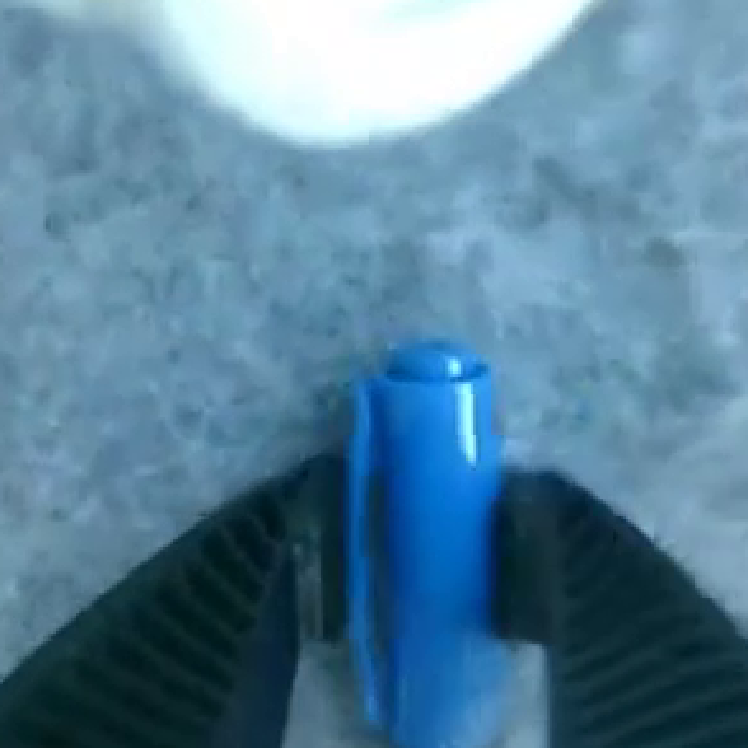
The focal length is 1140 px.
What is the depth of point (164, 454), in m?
0.121
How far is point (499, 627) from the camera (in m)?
0.111
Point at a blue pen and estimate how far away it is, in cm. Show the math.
Location: (423, 456)
Edge pixels: (348, 617), (488, 611)
Span in the image = sqrt((488 - 348)^2 + (617 - 611)^2) = 140 px
Actual span ≈ 1.4 cm
Depth = focal length * actual span / span in the image = 1140 * 1.4 / 140 = 11.4 cm
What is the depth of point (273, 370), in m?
0.119
